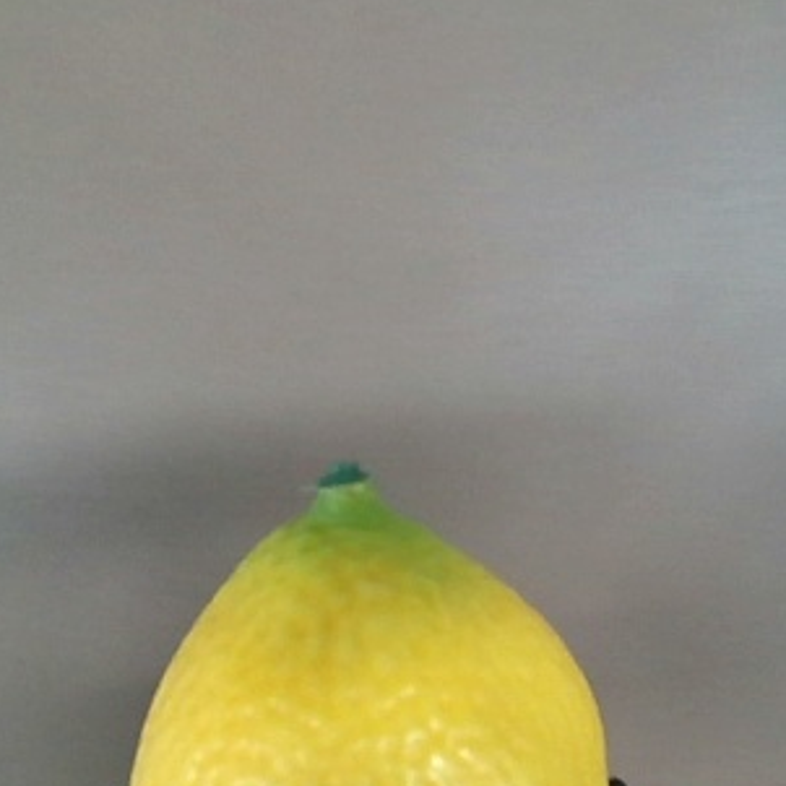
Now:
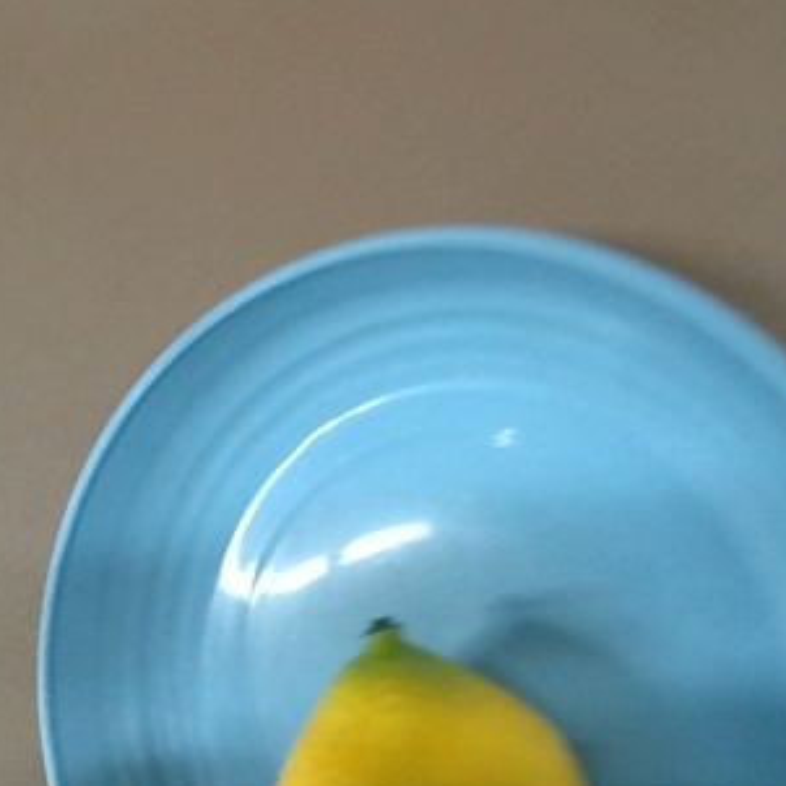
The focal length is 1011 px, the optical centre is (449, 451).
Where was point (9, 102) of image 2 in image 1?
out of view
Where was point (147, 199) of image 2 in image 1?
out of view
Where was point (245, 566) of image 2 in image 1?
out of view
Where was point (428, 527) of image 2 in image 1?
out of view
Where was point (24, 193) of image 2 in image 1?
out of view
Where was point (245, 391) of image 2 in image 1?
out of view
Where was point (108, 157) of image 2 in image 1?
out of view
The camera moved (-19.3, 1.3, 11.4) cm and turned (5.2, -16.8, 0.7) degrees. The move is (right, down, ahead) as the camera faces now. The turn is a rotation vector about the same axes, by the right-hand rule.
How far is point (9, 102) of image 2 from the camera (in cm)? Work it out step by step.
Match in image 1: out of view, so can't triangulate
Depth by eye ≈ 26.9 cm
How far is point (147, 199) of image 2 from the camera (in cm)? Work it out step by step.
Match in image 1: out of view, so can't triangulate
Depth by eye ≈ 25.4 cm
